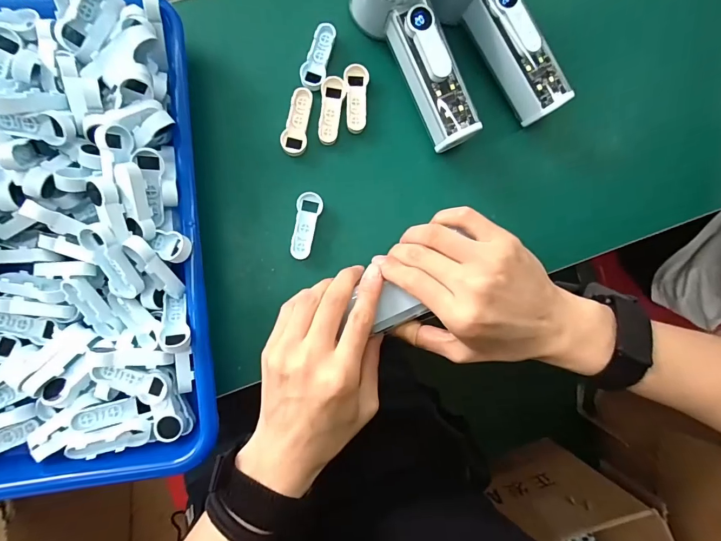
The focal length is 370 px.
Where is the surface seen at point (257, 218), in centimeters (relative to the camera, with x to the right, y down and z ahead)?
(-7.8, -4.0, 28.2)

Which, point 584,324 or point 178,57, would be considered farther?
point 178,57

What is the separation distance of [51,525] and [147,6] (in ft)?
2.063

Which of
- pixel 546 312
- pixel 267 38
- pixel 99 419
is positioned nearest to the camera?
pixel 546 312

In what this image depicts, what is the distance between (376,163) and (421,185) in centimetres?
4.0

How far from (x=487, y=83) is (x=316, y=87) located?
139mm

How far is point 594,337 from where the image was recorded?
22.8 centimetres

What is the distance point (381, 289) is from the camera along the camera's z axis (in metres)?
0.249

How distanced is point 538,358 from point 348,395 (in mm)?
126

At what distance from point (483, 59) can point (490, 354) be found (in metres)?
0.228

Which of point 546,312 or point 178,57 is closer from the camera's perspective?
point 546,312

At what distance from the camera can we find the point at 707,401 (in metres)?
0.218

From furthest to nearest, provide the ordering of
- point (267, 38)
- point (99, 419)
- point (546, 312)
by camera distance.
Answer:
1. point (267, 38)
2. point (99, 419)
3. point (546, 312)

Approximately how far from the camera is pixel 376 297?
24.5cm

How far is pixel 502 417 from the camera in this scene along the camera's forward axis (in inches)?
44.65

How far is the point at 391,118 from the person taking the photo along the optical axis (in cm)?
29.5

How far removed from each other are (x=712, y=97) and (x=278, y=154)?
1.333 ft

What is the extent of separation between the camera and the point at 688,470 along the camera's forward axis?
758 mm

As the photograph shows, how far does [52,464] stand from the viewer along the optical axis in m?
0.249

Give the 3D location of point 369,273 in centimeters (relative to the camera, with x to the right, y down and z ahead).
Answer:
(0.6, 0.2, 25.2)

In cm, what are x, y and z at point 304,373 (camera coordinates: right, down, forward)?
(-3.2, 5.9, 21.4)

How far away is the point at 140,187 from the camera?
0.761 ft

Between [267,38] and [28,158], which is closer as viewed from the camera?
[28,158]
